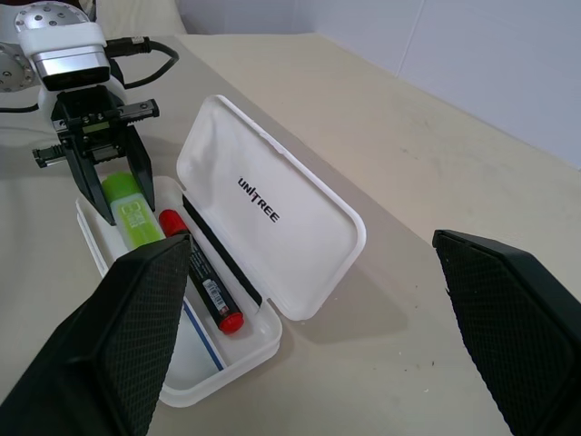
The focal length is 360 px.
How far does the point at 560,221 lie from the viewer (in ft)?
1.49

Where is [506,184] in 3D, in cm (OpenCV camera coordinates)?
(31.1, -4.4, 49.9)

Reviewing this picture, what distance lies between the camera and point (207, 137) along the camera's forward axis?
30.2 cm

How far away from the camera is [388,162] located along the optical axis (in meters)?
0.48

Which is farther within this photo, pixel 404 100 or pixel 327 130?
pixel 404 100

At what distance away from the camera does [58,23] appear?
0.26m

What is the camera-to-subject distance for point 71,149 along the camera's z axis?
25.8 cm

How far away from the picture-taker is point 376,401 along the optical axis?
0.744 feet

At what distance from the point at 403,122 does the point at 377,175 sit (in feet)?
0.62

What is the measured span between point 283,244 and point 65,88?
0.19 metres

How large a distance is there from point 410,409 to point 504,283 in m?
0.19

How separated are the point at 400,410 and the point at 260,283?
0.12 meters

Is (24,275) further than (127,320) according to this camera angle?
Yes

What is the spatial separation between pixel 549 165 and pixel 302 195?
1.762 ft

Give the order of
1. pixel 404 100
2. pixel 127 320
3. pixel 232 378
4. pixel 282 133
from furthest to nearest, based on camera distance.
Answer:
pixel 404 100, pixel 282 133, pixel 232 378, pixel 127 320

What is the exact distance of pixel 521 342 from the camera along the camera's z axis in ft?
0.22

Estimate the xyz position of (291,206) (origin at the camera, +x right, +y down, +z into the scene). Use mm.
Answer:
(5, -7, 247)

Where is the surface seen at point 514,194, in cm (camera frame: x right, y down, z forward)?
(31.2, -2.9, 48.3)

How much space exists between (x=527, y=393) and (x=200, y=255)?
0.23m

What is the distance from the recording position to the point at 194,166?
1.026ft

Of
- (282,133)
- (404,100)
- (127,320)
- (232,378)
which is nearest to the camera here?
(127,320)

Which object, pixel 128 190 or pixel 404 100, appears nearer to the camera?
pixel 128 190

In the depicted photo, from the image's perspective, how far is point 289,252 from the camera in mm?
249
